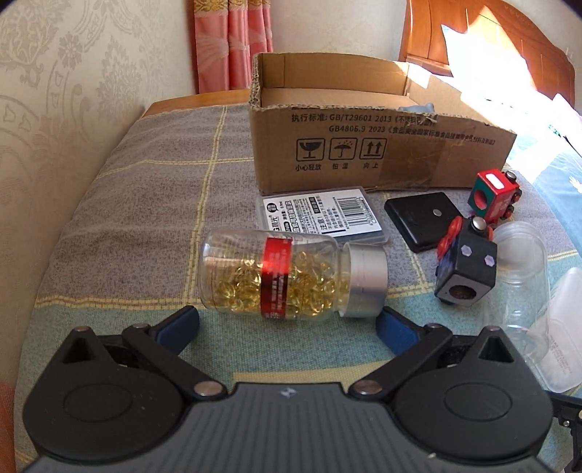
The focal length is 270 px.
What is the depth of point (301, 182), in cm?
20.7
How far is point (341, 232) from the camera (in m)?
0.18
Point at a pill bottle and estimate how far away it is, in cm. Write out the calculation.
Position in the image: (291, 278)
Opposite edges: (198, 269), (387, 283)
Size in the image = sqrt((387 - 198)^2 + (283 - 269)^2) = 190 px
Real size: about 9.2 cm
Distance from the camera = focal length * real size / size in the image = 270 * 9.2 / 190 = 13.1 cm
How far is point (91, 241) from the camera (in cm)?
17.6
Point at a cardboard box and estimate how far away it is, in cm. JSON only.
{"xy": [364, 152], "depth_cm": 19.0}
